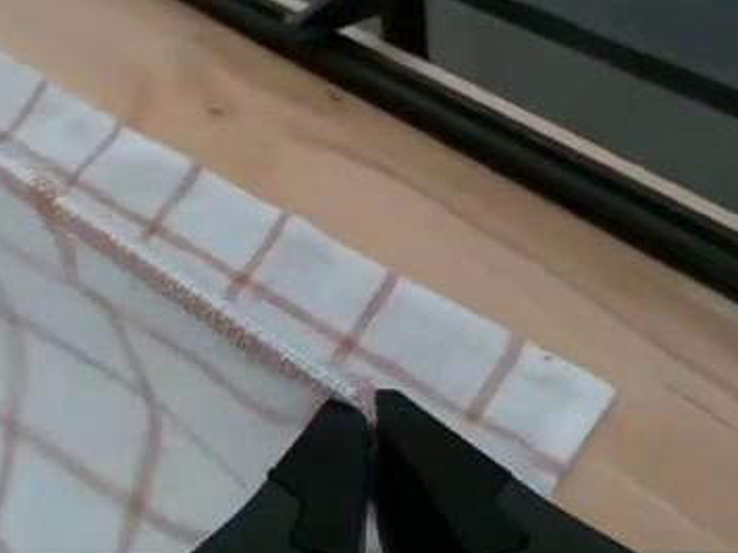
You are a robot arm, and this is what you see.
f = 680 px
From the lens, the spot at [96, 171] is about 38 cm away.
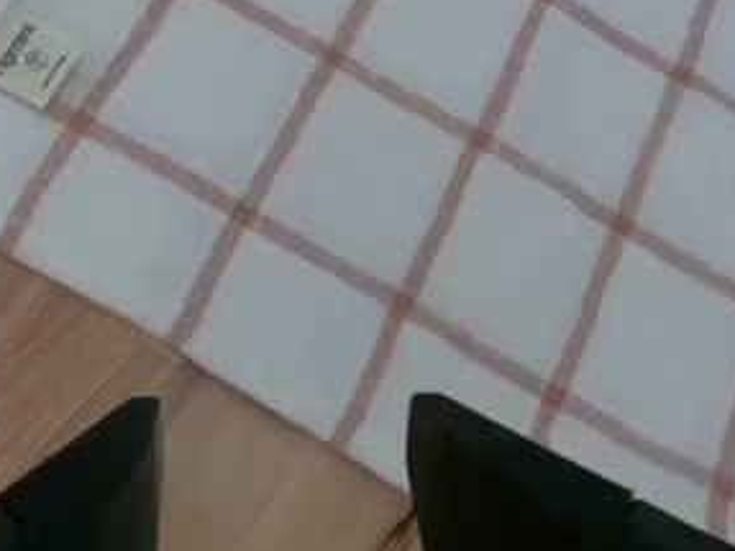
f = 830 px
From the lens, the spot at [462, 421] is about 10 cm away.
